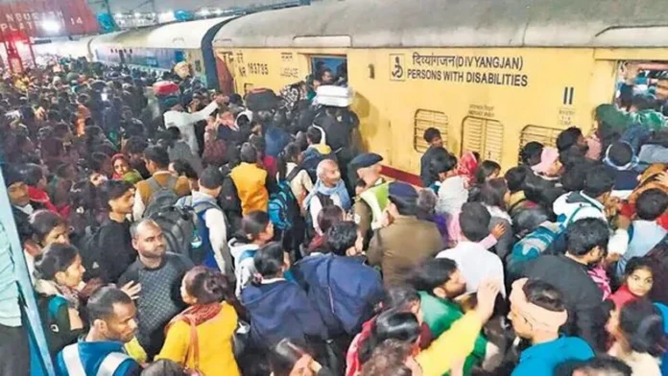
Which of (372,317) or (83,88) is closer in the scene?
(372,317)

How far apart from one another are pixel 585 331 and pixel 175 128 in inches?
169

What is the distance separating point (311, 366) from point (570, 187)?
6.52 ft

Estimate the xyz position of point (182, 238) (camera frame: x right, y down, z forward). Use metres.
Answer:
(-0.89, 0.30, 3.11)

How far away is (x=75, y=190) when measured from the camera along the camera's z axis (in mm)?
3832

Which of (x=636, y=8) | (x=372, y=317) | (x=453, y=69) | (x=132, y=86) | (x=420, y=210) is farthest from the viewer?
(x=132, y=86)

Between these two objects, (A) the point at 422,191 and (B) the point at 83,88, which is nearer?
(A) the point at 422,191

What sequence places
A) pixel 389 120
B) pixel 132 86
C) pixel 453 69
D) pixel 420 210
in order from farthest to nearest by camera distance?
pixel 132 86
pixel 389 120
pixel 453 69
pixel 420 210

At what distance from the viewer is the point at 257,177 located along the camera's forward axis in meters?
3.95

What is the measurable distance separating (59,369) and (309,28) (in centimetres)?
566

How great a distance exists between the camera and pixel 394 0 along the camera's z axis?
19.5ft

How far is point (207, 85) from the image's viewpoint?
1005cm

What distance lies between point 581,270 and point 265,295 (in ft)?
4.45

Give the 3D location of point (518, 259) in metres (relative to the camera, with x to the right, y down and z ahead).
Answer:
(0.95, 0.37, 2.70)

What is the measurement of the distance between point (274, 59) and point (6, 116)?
367cm

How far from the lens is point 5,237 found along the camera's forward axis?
1.60m

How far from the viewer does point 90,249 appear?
3074 millimetres

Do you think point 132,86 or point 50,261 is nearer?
point 50,261

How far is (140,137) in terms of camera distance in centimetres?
505

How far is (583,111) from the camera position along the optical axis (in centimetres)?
387

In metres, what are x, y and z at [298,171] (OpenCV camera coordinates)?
(-0.28, -0.13, 4.16)

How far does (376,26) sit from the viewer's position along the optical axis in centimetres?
572

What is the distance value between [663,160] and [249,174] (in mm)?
2914
